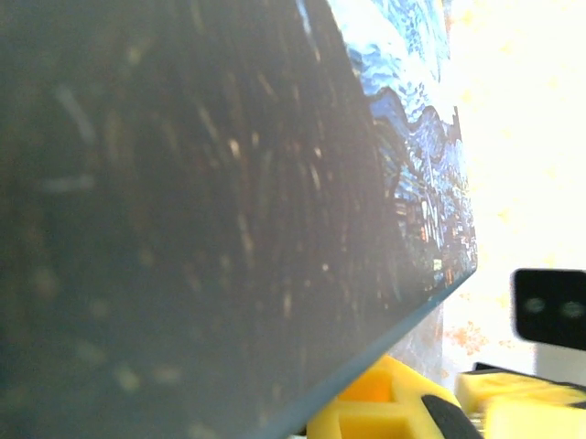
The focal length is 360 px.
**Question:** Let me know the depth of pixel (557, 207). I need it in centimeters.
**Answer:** 56 cm

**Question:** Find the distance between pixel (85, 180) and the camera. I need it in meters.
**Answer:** 0.03 m

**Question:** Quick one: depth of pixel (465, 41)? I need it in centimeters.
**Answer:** 64 cm

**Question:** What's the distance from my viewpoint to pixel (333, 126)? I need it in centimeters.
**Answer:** 7 cm

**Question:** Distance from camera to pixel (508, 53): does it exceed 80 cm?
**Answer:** Nope

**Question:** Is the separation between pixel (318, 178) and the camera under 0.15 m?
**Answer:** Yep

